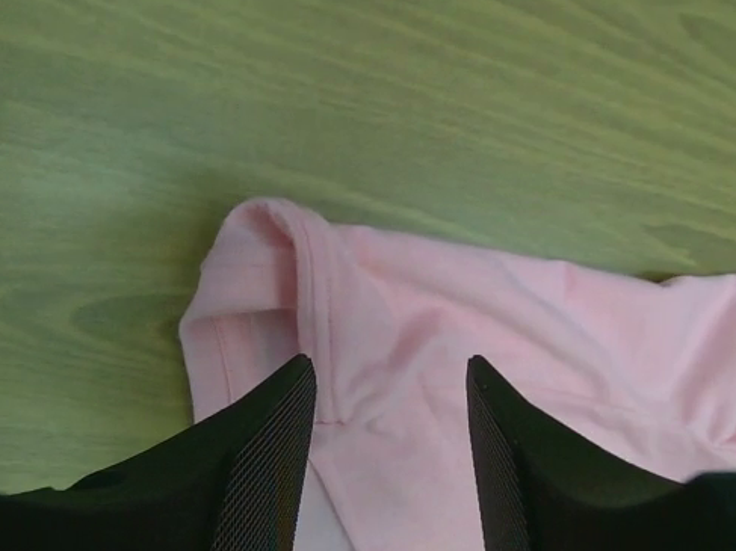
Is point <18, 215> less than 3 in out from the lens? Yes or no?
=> no
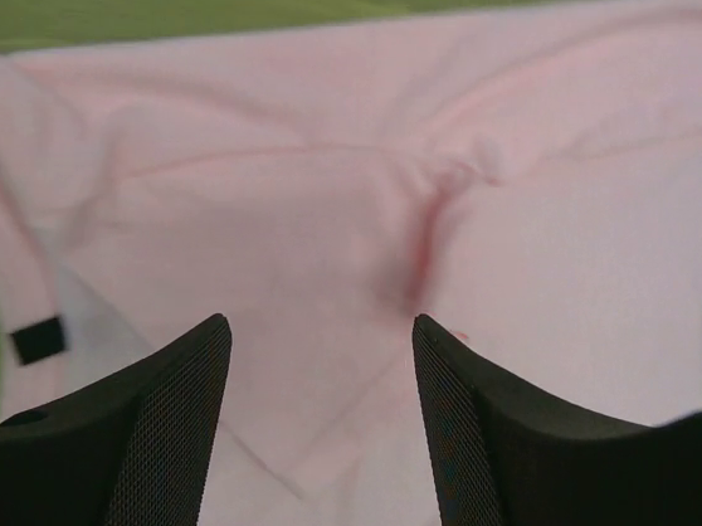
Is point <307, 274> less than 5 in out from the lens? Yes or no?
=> no
